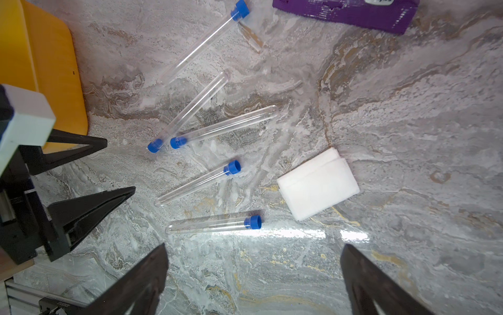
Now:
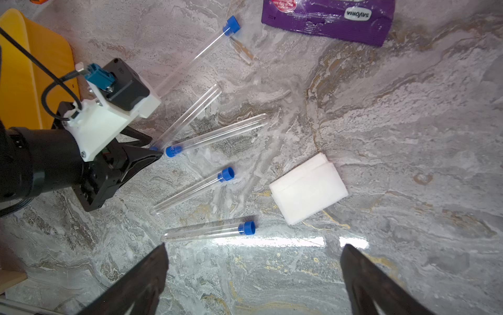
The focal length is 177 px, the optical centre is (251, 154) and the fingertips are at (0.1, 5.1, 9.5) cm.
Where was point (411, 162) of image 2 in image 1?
[429, 159]
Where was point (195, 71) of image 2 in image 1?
[200, 58]
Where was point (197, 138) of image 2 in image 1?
[203, 130]
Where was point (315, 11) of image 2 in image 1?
out of view
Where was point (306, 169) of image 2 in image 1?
[316, 165]
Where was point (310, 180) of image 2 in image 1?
[320, 175]
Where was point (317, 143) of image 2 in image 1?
[329, 137]
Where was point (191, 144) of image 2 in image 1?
[196, 136]
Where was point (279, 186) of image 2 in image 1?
[287, 181]
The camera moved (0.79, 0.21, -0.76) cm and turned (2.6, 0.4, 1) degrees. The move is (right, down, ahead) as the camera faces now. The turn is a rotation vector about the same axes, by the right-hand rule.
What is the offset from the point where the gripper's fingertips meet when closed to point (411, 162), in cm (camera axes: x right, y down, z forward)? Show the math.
Match in image 1: (429, 159)
Lens distortion: small
Without the rotation = (429, 159) rotated by (-2.6, -0.4, -1) degrees = (427, 164)
Parallax in x = 427 - 411 = 16 px
Pixels from centre = 427 - 251 = 176 px
Depth = (focal length · move right - pixels from centre · move ahead) / parallax = (177 · 0.79 - 176 · (-0.76)) / 16 = (139.83 - (-133.76)) / 16 = 273.59 / 16 = 17.1 cm
Right of the camera ≈ 15.6 cm
Down from the camera ≈ 0.7 cm
Offset = (right, down, depth) - fingertips = (15.6, 0.7, 17.1) - (0.1, 5.1, 9.5) = (15.5, -4.4, 7.6) cm
Is that point where the fingertips would close? no
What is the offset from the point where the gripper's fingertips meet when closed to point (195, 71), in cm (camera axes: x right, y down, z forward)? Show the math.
Match in image 1: (200, 58)
Lens distortion: small
Without the rotation = (200, 58) rotated by (-2.6, -0.4, -1) degrees = (198, 69)
Parallax in x = 198 - 195 = 3 px, too small to triangulate
Depth ≈ 25.8 cm
Right of the camera ≈ -8.3 cm
Down from the camera ≈ -11.3 cm
Offset = (right, down, depth) - fingertips = (-8.3, -11.3, 25.8) - (0.1, 5.1, 9.5) = (-8.4, -16.4, 16.3) cm
Is that point where the fingertips would close? no
